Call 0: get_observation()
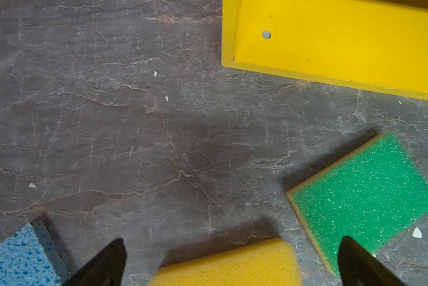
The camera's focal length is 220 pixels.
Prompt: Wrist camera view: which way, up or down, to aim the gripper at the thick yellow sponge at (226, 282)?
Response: Down.

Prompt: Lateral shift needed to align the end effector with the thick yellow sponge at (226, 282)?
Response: 0.1 inches to the left.

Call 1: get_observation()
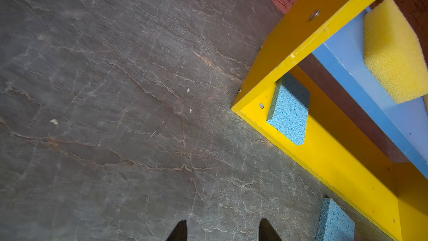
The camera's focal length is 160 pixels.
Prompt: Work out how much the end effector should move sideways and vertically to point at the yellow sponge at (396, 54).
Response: 6.6 inches to the right / 3.4 inches up.

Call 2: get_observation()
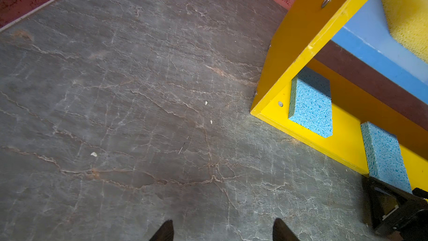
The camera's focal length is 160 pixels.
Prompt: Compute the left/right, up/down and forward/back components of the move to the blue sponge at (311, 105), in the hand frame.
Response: 6.0 inches to the right / 0.5 inches up / 7.8 inches forward.

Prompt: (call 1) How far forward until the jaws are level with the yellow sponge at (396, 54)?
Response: Roughly 4.2 inches.

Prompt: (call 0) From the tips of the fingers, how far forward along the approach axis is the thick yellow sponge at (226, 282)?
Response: Roughly 1.3 inches.

